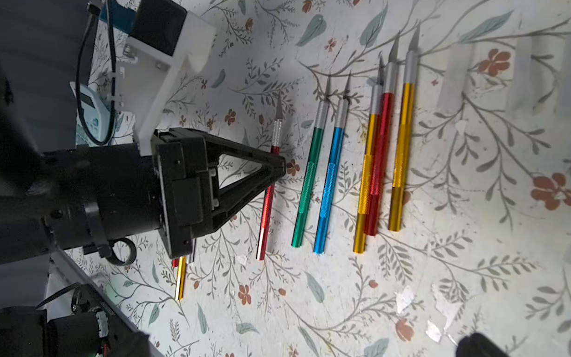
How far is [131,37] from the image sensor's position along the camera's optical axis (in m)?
0.188

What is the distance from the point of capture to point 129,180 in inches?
7.72

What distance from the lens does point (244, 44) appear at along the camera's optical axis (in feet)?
1.087

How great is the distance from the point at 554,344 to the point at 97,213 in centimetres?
25.2

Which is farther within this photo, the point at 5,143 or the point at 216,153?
the point at 216,153

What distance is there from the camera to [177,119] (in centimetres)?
40.7

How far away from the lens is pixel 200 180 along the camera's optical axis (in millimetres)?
195

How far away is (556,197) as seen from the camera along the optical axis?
0.499 feet

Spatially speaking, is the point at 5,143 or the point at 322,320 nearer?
the point at 5,143

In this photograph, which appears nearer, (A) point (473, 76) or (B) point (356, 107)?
(A) point (473, 76)

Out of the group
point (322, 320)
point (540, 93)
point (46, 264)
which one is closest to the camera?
point (540, 93)

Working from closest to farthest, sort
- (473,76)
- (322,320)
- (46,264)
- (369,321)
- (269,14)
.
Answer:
(473,76)
(369,321)
(322,320)
(269,14)
(46,264)

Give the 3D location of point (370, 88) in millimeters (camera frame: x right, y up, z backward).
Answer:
(64, 63, -229)

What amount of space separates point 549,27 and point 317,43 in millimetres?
162

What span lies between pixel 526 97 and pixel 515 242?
0.248ft

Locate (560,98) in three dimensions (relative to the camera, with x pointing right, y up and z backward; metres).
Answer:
(0.146, 0.039, -0.153)

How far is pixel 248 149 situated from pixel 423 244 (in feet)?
0.449

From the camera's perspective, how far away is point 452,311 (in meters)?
0.181

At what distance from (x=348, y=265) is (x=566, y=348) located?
0.414 feet

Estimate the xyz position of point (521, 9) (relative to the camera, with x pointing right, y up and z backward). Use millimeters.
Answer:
(136, 91, -168)

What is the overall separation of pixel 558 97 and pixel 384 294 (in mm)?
148

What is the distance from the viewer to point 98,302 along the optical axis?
0.497 metres

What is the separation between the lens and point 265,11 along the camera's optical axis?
1.028 feet
